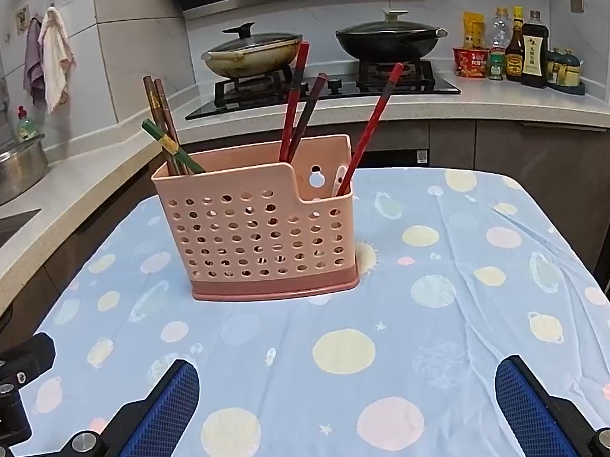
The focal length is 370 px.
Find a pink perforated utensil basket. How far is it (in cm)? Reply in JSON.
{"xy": [261, 227], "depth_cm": 33.0}
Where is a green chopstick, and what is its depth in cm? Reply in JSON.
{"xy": [168, 144], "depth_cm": 26.4}
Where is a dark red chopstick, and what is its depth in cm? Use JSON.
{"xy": [304, 47], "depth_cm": 24.1}
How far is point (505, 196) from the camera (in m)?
0.524
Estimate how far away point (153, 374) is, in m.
0.297
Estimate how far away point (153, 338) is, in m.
0.334
